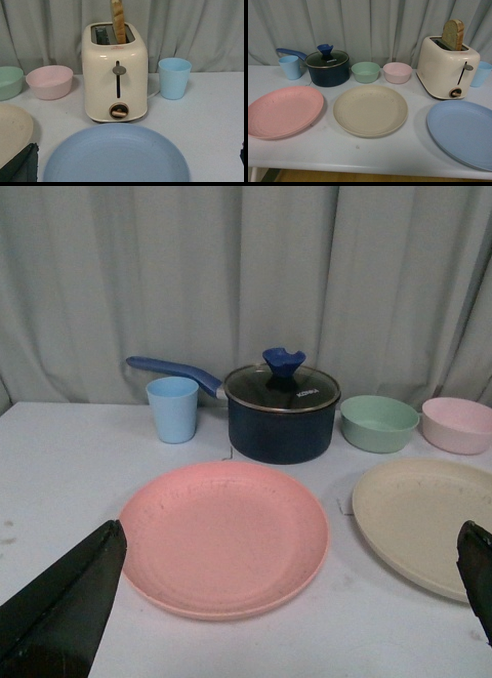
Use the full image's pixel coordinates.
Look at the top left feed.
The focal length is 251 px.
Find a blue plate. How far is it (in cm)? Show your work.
Location: (115, 180)
Endpoints: (42, 179), (189, 179)
Size in pixels = 189 - 42 = 147 px
Actual size ≈ 22.0 cm
Distance from the camera = focal length × actual size / size in pixels = 251 × 22.0 / 147 = 37.6 cm
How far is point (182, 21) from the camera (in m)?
0.62
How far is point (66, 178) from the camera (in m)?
0.39
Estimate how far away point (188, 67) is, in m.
0.58
